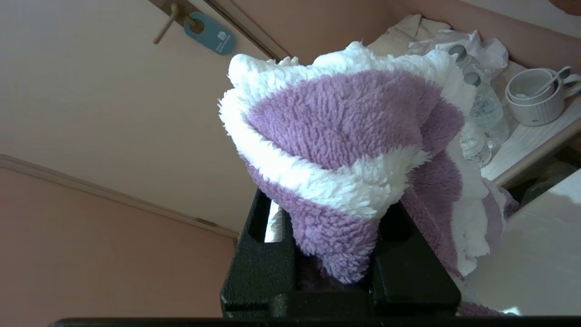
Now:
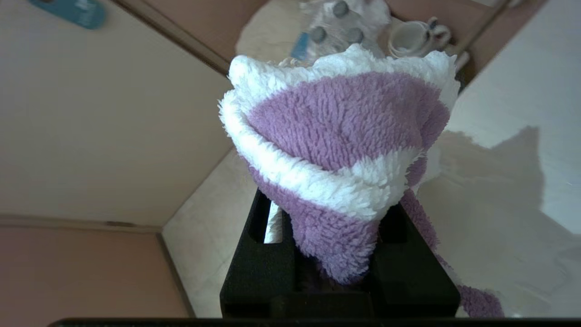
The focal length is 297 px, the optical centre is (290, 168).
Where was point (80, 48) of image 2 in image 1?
[210, 69]
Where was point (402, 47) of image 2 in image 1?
[521, 94]
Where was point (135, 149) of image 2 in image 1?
[233, 158]
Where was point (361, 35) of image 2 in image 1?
[478, 80]
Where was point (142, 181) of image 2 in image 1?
[232, 188]
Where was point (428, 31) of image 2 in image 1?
[557, 79]
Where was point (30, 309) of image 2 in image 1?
[130, 278]
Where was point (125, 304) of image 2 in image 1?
[198, 295]
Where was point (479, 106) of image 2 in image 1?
out of view
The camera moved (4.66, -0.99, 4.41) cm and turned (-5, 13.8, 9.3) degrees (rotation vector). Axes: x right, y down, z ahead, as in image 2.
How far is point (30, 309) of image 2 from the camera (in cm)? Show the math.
Match in image 1: (130, 278)
Lens distortion: small
Corrected for the turn = (130, 278) rotated by (5, -13.8, -9.3) degrees = (53, 299)
Shift in x = 53 − 30 = 23 px
Pixels from centre = 53 − 290 = -237 px
Depth = (focal length × move right − pixels from centre × move ahead) / shift = (297 × 4.66 − (-237) × 4.41) / 23 = (1384.02 − (-1045.17)) / 23 = 2429.19 / 23 = 105.6 cm
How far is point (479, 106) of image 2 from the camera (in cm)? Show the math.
Match in image 1: out of view, so can't triangulate
Estimated depth ≈ 28.4 cm
